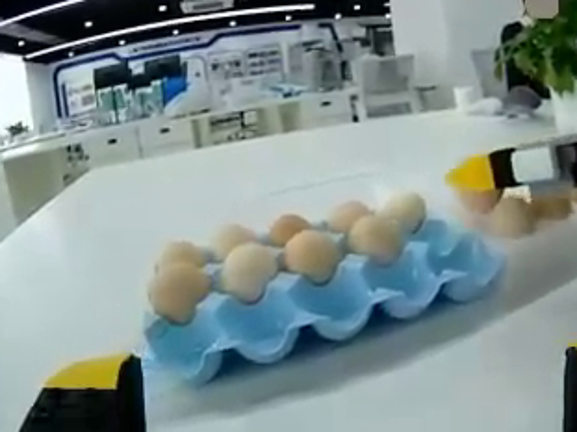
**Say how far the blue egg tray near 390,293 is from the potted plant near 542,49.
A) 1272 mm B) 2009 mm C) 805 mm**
C)

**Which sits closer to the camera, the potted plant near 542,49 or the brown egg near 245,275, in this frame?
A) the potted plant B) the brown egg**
B)

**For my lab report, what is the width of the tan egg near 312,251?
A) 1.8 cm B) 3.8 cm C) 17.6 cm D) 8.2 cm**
B)

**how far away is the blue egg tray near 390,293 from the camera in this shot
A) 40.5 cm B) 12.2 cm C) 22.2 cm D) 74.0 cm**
C)

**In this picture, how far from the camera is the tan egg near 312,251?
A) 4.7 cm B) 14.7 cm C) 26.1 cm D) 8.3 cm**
C)

